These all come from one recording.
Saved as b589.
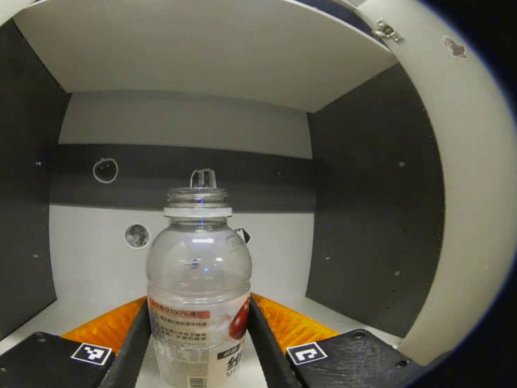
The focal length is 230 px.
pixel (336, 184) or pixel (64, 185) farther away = pixel (336, 184)
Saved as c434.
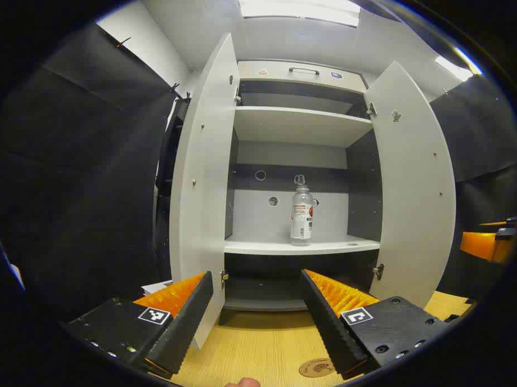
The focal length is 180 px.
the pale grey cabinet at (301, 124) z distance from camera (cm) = 57.9
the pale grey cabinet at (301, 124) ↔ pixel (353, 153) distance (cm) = 27.5
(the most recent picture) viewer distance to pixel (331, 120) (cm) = 52.6
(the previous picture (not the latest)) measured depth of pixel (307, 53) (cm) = 26.5
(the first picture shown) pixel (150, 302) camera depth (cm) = 10.0
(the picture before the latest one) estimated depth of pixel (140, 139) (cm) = 30.4
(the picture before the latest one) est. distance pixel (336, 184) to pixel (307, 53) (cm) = 24.5
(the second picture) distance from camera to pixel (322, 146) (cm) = 73.0
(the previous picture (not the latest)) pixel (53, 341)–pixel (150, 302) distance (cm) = 6.3
